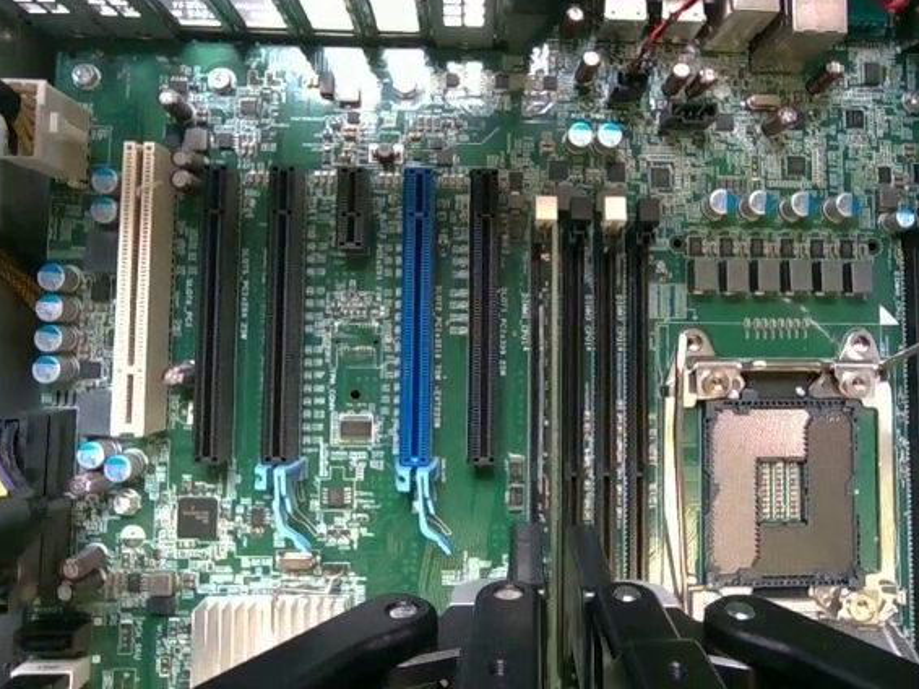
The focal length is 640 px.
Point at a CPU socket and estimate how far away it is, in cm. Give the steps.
Pixel: (785, 480)
Endpoints: (663, 477), (895, 477)
Size in the image = 895 - 663 = 232 px
Actual size ≈ 7.8 cm
Depth = focal length · actual size / size in the image = 640 · 7.8 / 232 = 21.5 cm
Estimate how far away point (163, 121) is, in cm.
20.2
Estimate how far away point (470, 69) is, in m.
0.210
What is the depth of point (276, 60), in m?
0.206
